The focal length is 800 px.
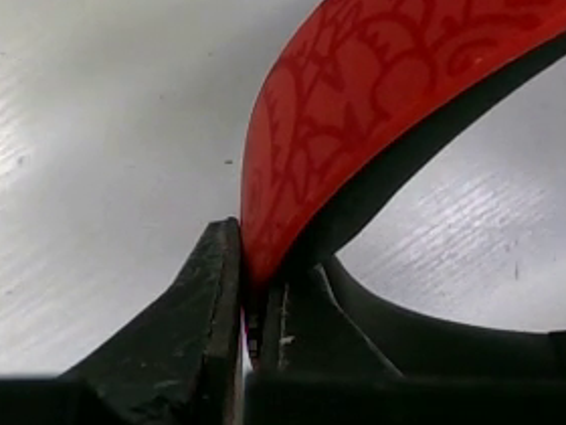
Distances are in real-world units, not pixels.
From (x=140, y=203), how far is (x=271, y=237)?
192 mm

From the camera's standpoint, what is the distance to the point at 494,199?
33.8 cm

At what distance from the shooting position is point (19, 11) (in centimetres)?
27.6

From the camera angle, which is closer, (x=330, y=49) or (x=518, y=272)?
(x=330, y=49)

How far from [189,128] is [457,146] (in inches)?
4.45

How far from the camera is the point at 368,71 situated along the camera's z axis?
0.334ft

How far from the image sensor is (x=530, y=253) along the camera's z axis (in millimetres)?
346

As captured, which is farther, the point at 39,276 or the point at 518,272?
the point at 518,272

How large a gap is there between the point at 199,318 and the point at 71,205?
0.20 meters

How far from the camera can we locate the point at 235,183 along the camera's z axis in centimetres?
30.6

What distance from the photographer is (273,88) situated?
0.391ft

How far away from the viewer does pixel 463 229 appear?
0.34 metres

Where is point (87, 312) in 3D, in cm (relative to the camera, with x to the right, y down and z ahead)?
(-7.2, 3.6, 29.6)

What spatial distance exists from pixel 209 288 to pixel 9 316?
0.650 feet

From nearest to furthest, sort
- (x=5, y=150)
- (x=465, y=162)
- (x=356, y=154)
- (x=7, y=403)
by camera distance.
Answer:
(x=7, y=403)
(x=356, y=154)
(x=5, y=150)
(x=465, y=162)

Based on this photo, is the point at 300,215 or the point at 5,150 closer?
the point at 300,215

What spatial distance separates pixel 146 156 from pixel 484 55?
0.711 feet

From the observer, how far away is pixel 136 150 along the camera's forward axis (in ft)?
0.96

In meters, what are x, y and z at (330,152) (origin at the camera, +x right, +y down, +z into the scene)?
(0.006, -0.008, 0.103)

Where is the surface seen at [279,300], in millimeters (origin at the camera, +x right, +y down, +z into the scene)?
(0, 12, 109)

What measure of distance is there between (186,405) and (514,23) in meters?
0.06

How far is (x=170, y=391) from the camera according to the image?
3.05 inches

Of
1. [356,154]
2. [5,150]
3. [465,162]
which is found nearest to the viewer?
[356,154]
